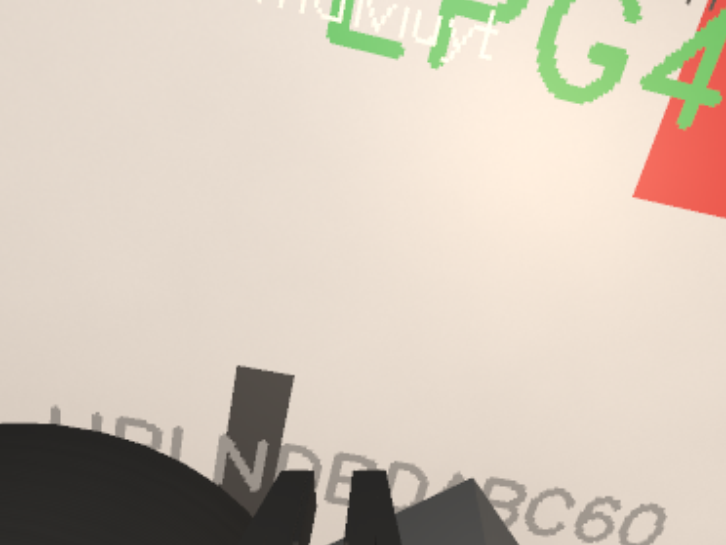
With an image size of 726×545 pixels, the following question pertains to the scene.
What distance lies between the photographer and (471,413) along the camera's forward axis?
120 mm

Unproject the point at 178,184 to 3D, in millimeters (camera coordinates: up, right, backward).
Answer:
(15, -31, -103)

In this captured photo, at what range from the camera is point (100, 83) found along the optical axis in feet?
0.319

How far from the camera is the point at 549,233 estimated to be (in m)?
0.104

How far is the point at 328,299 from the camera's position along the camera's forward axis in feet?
0.365

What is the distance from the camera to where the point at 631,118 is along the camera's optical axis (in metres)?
0.096

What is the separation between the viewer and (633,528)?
132mm

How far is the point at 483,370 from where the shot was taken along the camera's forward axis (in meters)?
0.116

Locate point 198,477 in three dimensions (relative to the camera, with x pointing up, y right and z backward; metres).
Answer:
(-0.042, -0.034, -0.127)

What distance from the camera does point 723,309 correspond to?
109mm

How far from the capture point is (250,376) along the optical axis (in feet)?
0.389

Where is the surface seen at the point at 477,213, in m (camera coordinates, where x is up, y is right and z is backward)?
(0.010, 0.020, -0.103)
